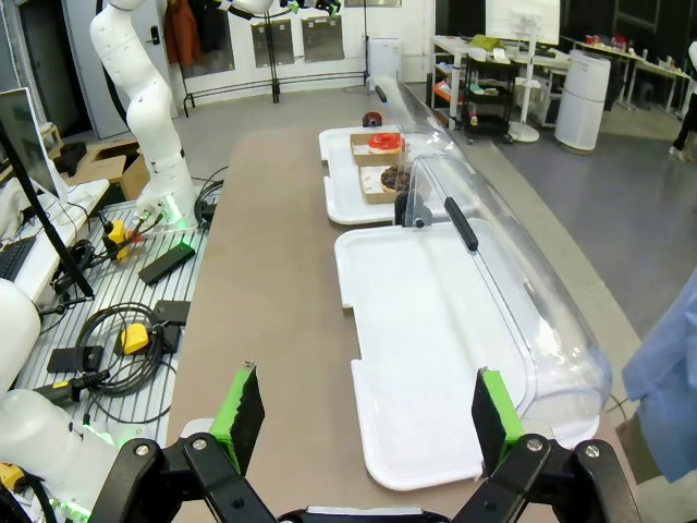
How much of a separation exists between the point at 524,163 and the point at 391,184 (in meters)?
2.377

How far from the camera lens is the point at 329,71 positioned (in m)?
3.941

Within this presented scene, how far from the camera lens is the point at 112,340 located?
0.763 meters

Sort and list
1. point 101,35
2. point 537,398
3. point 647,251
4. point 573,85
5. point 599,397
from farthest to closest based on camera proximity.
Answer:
point 573,85 → point 647,251 → point 101,35 → point 599,397 → point 537,398

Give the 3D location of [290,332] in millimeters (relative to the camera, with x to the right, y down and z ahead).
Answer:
(-91, 94, 594)

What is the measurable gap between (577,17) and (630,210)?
2618mm

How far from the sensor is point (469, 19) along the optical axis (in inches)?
128.41

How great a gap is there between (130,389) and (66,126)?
14.566ft

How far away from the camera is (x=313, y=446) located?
1.517 feet

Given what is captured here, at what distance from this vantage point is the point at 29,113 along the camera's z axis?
73.3 cm

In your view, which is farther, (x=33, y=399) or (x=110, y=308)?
(x=110, y=308)

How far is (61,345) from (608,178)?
345.8 cm

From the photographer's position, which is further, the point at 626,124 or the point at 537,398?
the point at 626,124

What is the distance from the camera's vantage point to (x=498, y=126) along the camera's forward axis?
294.9 cm

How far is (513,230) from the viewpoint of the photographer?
0.460m

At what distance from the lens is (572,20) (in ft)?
10.691

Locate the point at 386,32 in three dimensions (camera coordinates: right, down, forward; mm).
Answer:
(380, -2529, 3655)

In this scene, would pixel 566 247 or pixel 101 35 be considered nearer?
pixel 101 35

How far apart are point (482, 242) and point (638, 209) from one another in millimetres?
2745

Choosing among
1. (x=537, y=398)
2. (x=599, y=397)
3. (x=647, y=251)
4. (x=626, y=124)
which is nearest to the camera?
(x=537, y=398)

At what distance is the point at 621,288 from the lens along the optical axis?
1786 mm

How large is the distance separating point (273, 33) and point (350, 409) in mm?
4127

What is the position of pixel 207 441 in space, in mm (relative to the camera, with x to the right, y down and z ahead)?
(-37, 45, 93)
